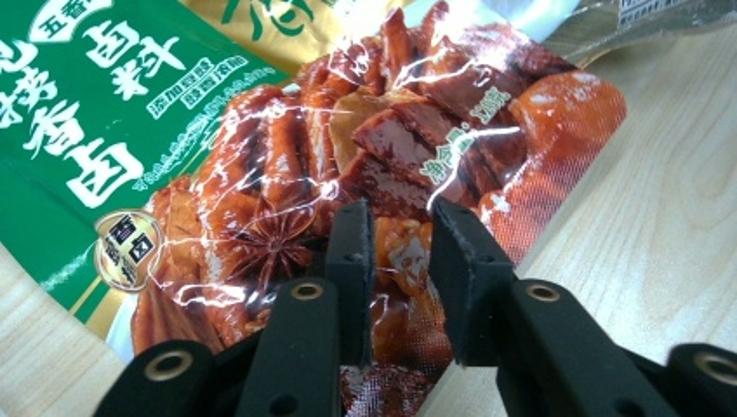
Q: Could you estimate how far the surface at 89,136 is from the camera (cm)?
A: Around 12.8 cm.
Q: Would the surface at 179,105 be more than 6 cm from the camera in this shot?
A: Yep.
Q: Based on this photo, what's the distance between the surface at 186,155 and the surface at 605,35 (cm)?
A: Around 14.2 cm.
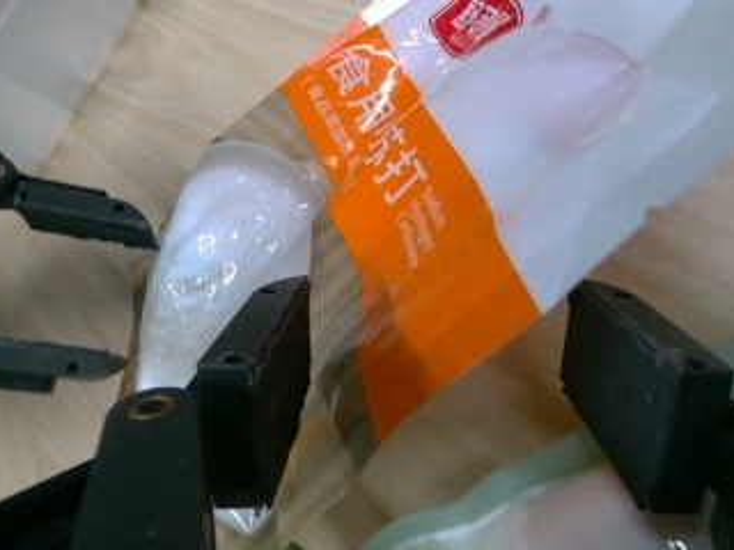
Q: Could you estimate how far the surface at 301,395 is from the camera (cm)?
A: Around 9.1 cm.
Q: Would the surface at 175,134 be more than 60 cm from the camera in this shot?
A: Nope.
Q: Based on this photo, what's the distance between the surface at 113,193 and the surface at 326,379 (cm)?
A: Around 20.5 cm.
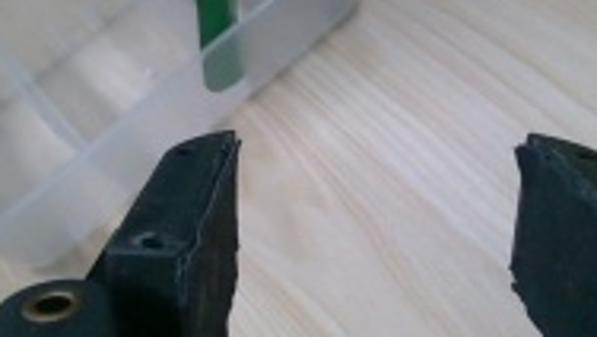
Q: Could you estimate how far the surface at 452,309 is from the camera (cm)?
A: Around 25.4 cm.
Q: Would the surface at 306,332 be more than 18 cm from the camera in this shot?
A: Yep.
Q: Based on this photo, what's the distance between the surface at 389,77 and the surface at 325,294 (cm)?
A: Around 11.0 cm.
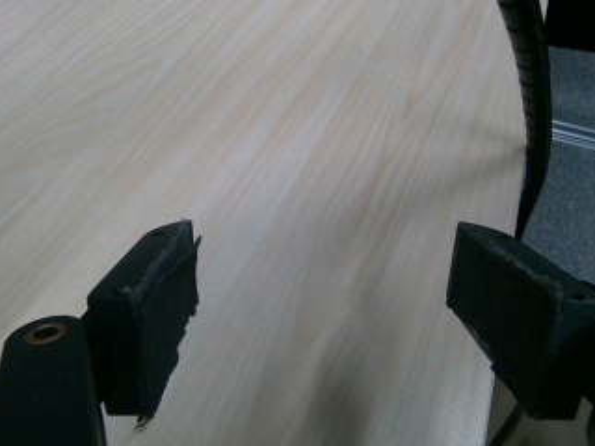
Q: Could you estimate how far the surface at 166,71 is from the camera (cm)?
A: Around 26.4 cm.
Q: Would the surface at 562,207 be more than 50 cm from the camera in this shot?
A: Yep.
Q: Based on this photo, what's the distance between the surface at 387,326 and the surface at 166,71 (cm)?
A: Around 21.5 cm.
